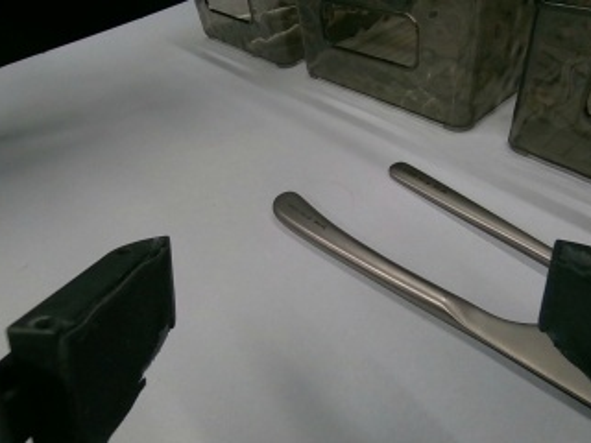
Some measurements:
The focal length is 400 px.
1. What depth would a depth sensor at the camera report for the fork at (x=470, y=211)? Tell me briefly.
In this image, the depth of the fork at (x=470, y=211) is roughly 186 millimeters.
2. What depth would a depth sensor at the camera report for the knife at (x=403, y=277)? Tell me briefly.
In this image, the depth of the knife at (x=403, y=277) is roughly 167 millimeters.
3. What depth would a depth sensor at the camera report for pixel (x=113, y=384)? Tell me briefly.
In this image, the depth of pixel (x=113, y=384) is roughly 63 millimeters.
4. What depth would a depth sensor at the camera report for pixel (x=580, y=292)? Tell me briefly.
In this image, the depth of pixel (x=580, y=292) is roughly 74 millimeters.
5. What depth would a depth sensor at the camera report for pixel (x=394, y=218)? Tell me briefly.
In this image, the depth of pixel (x=394, y=218) is roughly 196 millimeters.
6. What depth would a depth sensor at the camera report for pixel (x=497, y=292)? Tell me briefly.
In this image, the depth of pixel (x=497, y=292) is roughly 157 millimeters.
